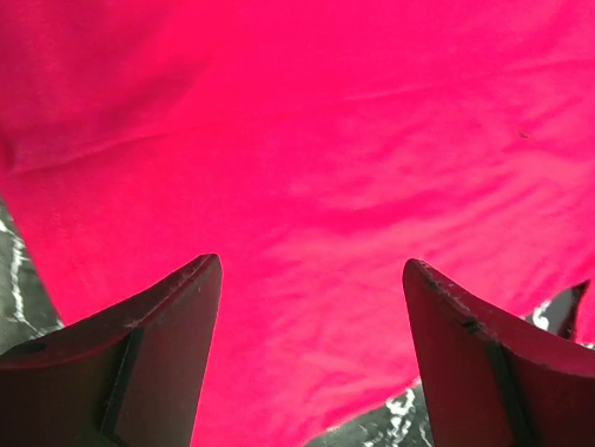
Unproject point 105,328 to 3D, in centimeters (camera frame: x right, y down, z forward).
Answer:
(-3.5, 1.9, 8.7)

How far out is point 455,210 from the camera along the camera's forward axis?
0.949 ft

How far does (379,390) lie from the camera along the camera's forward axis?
321 mm

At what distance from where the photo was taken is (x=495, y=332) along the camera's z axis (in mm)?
85

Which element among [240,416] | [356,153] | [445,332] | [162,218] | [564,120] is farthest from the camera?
[564,120]

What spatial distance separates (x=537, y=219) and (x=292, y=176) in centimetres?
22.5

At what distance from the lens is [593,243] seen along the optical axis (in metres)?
0.402

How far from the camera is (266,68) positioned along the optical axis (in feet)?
0.622

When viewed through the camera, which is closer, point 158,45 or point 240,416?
point 158,45

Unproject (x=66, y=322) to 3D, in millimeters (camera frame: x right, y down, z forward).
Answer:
(-95, 41, 193)

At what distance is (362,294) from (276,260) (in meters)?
0.069

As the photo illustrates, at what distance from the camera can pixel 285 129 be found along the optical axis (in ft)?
0.681

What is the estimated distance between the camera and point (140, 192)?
0.613 ft

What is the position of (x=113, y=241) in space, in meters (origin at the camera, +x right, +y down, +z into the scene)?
(-0.074, 0.007, 0.189)

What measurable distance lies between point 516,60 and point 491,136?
0.151 ft

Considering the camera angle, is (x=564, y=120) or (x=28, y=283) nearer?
(x=28, y=283)

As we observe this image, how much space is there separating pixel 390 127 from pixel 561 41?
13.5 centimetres

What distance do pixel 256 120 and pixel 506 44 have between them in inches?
6.13

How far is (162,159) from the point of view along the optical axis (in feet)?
0.609

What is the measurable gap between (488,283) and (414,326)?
235 millimetres

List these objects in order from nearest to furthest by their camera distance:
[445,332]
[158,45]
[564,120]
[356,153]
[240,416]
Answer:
[445,332], [158,45], [356,153], [240,416], [564,120]

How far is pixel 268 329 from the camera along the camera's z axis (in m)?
0.251
